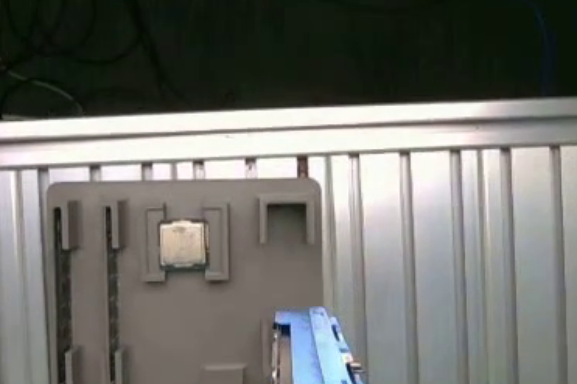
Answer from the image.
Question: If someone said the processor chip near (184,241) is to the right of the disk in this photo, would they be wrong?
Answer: yes

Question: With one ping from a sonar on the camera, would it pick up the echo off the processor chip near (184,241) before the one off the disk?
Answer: no

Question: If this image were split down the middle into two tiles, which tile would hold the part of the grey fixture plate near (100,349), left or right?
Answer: left

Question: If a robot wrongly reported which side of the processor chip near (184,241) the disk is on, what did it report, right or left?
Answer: left

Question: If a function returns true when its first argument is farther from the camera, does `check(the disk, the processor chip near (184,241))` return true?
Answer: no

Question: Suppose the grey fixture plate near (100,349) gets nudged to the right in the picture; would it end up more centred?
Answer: yes

